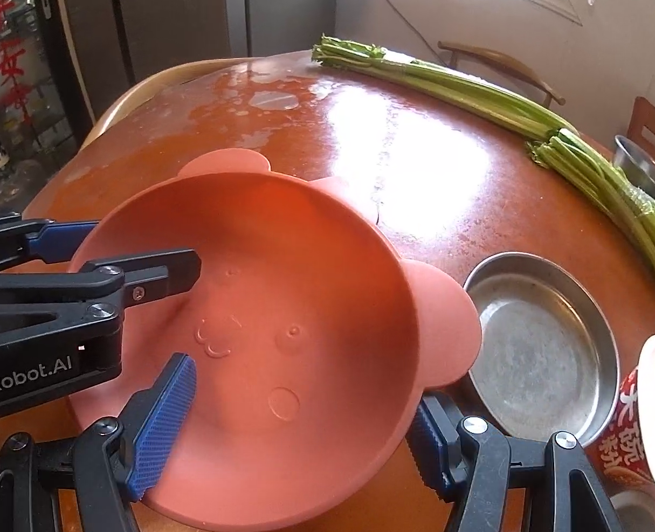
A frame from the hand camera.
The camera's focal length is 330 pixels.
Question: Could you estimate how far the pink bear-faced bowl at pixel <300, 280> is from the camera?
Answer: 0.138m

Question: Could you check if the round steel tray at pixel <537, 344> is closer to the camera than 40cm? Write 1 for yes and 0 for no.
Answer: 1

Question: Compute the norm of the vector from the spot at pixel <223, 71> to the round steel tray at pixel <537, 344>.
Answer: 0.521m

